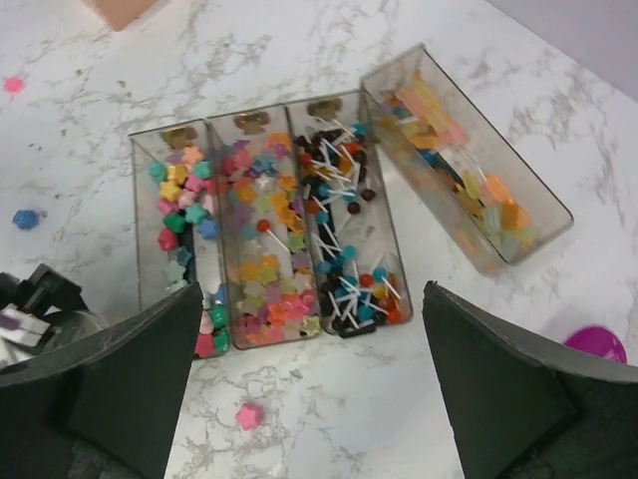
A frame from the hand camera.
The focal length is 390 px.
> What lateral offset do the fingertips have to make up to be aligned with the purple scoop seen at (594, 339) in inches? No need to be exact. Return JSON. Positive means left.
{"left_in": -9}
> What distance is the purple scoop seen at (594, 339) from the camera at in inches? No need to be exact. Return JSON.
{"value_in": 13}
